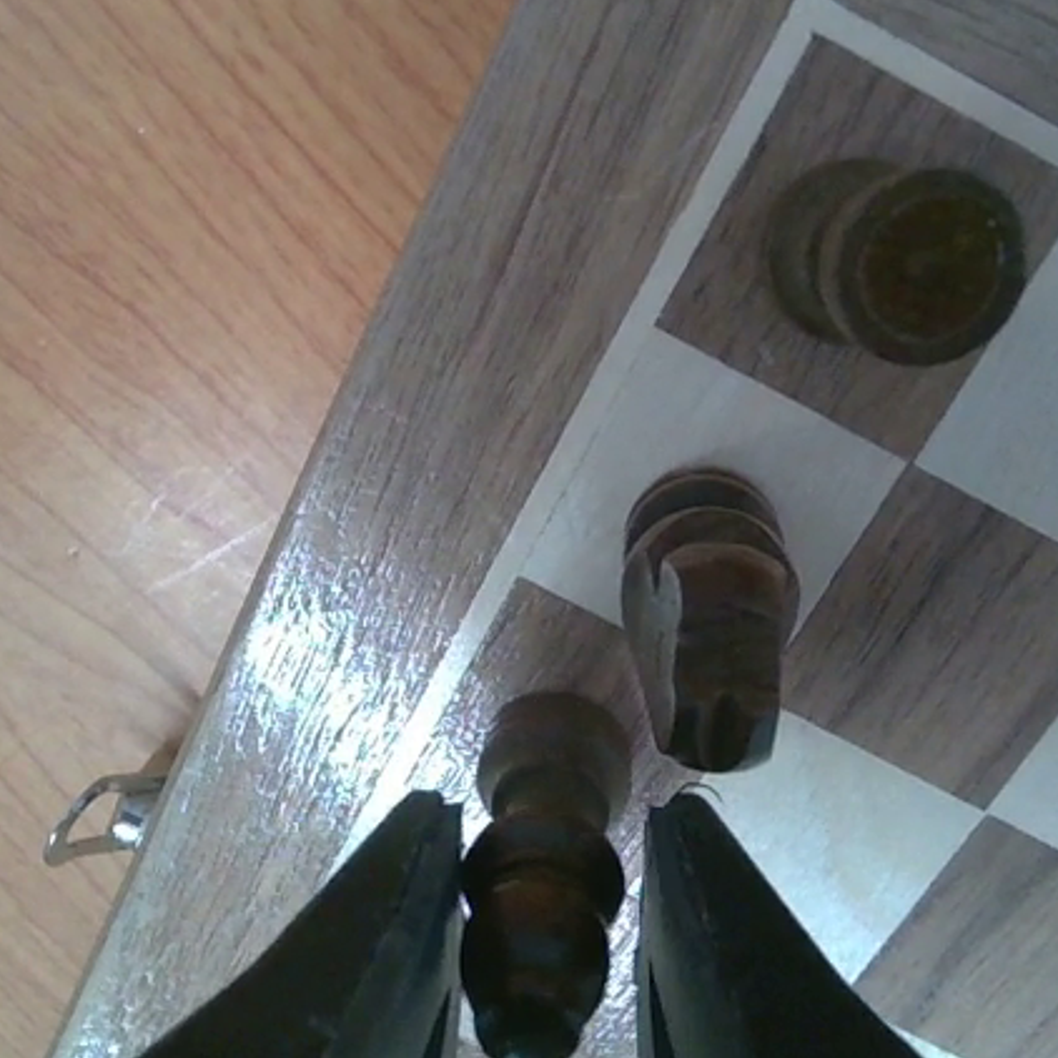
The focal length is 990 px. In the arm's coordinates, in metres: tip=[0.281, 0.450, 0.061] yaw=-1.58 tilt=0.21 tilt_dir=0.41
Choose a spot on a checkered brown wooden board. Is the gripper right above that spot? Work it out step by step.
Checkered brown wooden board: at (1046, 808)
Where the gripper would land: (561, 848)
Error right in the image ≈ 0.053 m
Error up in the image ≈ -0.005 m (measured in the arm's xy plane; from this camera angle, the point appears above the landing spot)
Image right, in the arm's axes = (cos(yaw), sin(yaw)) = (cos(-1.58), sin(-1.58)) = (-0.009, -1.000)
Image up, in the arm's axes = (-sin(yaw), cos(yaw)) = (1.000, -0.009)
Move = error right × image right + error up × image up = 0.053 × (-0.009, -1.000) + (-0.005) × (1.000, -0.009) = (-0.005, -0.053) m
New position = tip + move = (0.281, 0.450) + (-0.005, -0.053) = (0.276, 0.397) m
Length of the move = √((-0.005)² + (-0.053)²) = 0.053 m
Lined up (within 0.02 m)? 0.053 ≥ 0.02, so no
